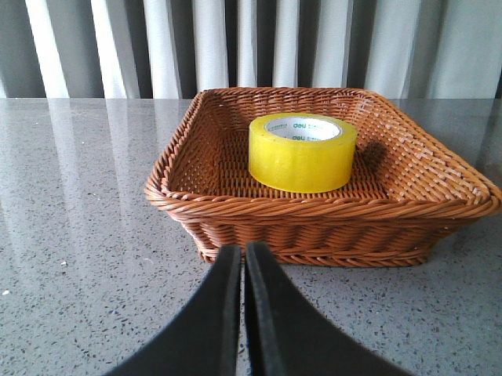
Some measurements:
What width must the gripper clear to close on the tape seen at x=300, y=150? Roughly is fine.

11 cm, roughly.

